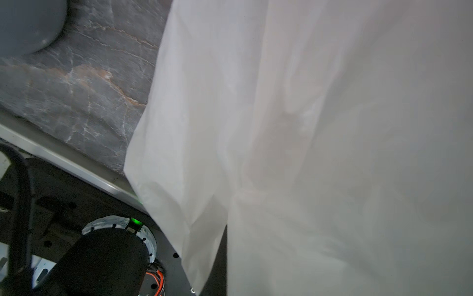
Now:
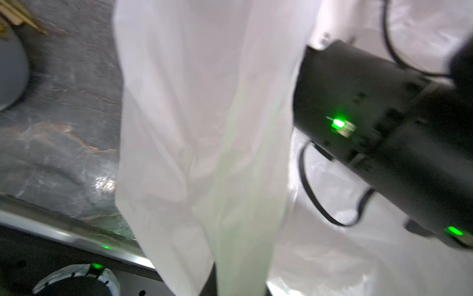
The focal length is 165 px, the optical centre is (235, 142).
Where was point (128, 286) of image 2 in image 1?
[163, 247]
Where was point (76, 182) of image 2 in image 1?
[117, 135]
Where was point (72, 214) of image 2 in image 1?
[114, 167]
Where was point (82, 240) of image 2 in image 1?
[124, 194]
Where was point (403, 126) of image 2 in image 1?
moved
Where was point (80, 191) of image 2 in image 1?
[121, 145]
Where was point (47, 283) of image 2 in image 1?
[93, 227]
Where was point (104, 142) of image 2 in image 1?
[143, 94]
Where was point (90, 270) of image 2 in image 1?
[129, 224]
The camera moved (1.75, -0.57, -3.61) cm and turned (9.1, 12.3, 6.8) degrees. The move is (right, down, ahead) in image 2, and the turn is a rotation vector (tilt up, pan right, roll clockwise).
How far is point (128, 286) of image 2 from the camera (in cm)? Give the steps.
Same point in image 1: (163, 247)
Lens distortion: small, but non-square pixels can throw off triangulation
Depth ≈ 16.5 cm
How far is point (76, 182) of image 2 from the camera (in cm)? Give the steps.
Same point in image 1: (117, 135)
Lens distortion: small
Corrected for the turn = (117, 135) rotated by (-9.1, -12.3, -6.8) degrees = (52, 182)
Shift in x = 52 − 76 = -24 px
Pixels from centre = 52 − 235 = -183 px
Depth = (focal length × move right − pixels from centre × move ahead) ÷ shift = (165 × 1.75 − (-183) × (-3.61)) ÷ (-24) = (288.75 − 660.63) ÷ (-24) = -371.88 ÷ (-24) = 15.5 cm
